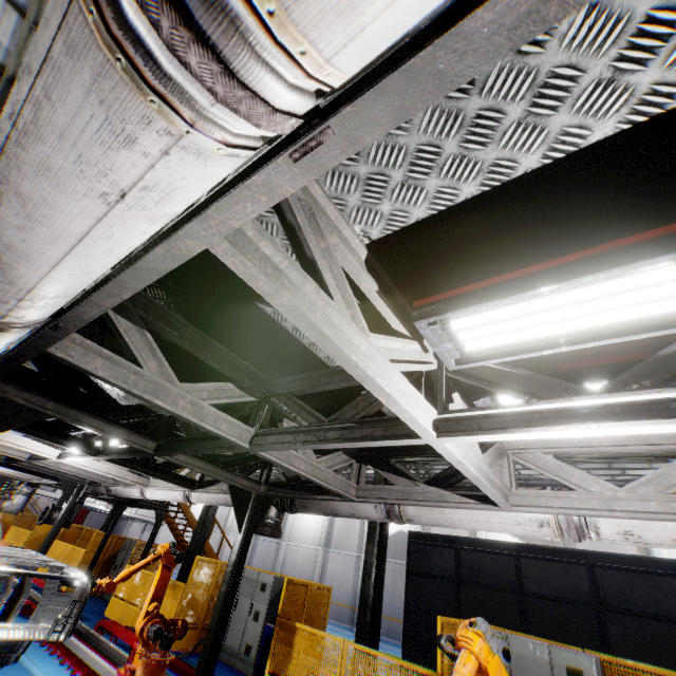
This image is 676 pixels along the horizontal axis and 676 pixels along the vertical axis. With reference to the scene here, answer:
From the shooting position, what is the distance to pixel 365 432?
109 inches

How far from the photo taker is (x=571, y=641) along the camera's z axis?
9555 mm

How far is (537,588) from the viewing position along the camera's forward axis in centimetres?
1059

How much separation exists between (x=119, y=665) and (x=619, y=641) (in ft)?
39.9

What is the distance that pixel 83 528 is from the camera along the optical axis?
18031 millimetres

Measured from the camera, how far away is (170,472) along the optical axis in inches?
261

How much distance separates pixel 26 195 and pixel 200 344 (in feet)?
7.93

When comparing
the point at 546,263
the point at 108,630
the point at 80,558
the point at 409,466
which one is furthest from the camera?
the point at 409,466

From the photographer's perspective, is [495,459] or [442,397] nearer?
[442,397]

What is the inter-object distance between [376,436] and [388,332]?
85 cm

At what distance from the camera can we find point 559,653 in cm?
604

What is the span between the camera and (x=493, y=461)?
348 centimetres

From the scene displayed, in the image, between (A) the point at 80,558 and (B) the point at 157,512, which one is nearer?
(B) the point at 157,512

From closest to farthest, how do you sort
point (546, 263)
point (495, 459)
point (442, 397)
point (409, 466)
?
1. point (546, 263)
2. point (442, 397)
3. point (495, 459)
4. point (409, 466)

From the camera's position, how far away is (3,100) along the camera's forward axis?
6953 mm

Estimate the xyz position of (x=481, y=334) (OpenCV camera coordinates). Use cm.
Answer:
(88, -2, 207)

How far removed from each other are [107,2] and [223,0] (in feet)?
0.79

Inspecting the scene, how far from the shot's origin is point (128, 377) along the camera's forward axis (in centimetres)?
274

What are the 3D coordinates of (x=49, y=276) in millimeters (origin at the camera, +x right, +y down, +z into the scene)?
(-1141, -244, 1335)

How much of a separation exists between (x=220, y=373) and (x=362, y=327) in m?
2.69

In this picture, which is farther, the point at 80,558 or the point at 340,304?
the point at 80,558

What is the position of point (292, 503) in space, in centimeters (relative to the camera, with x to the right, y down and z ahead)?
(-75, 270, 552)

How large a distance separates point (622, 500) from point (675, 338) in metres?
1.79
